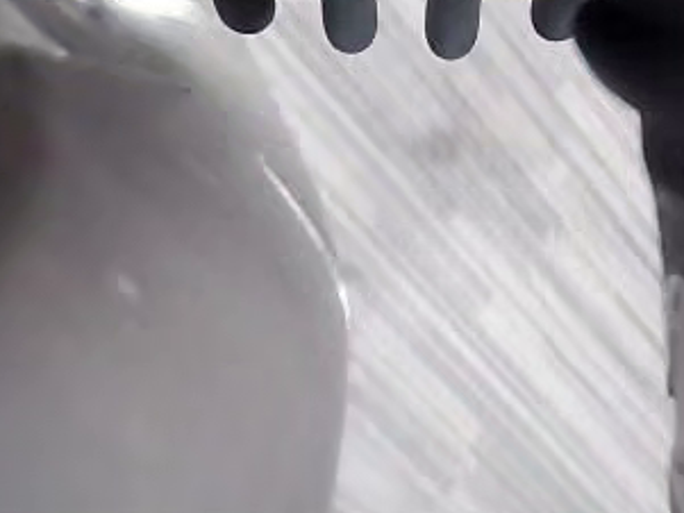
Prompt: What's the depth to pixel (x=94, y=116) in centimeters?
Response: 16.4 centimetres

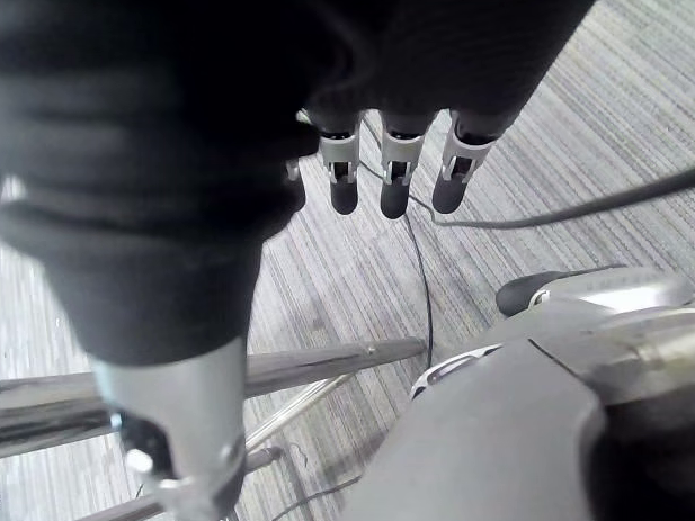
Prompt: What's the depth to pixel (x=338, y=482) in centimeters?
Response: 64.1 centimetres

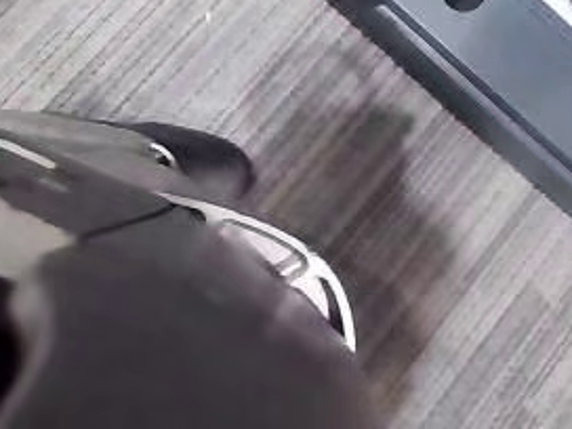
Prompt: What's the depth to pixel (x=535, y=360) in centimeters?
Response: 55.1 centimetres

